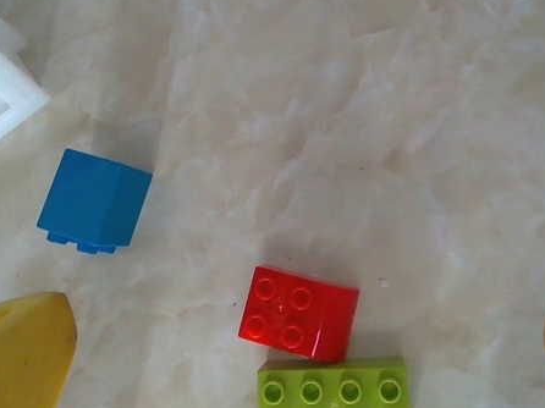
the small red lego @ [298, 314] end-to-end length ... 0.049 m.
width (the blue block @ [94, 203]) ... 0.042 m.
the small red lego @ [298, 314] width ... 0.031 m.
real distance the blue block @ [94, 203] to the green lego @ [352, 392] ... 0.139 m.
